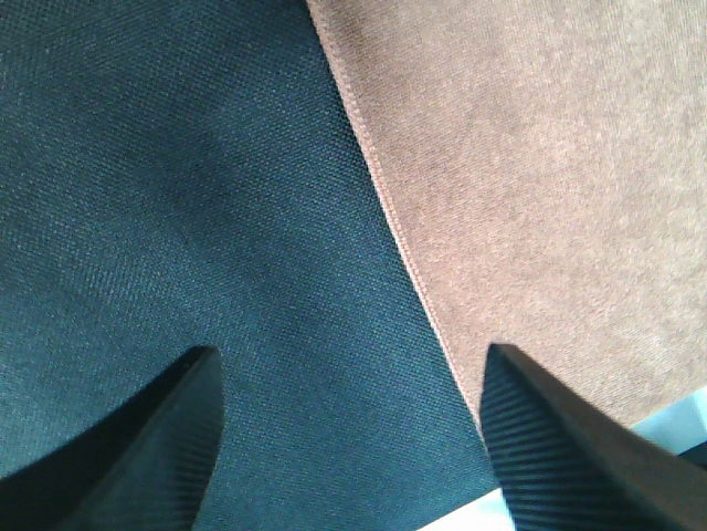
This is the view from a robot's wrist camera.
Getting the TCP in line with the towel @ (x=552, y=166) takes 8.5 cm right and 2.1 cm up.
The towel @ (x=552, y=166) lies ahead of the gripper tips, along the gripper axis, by 12.0 cm.
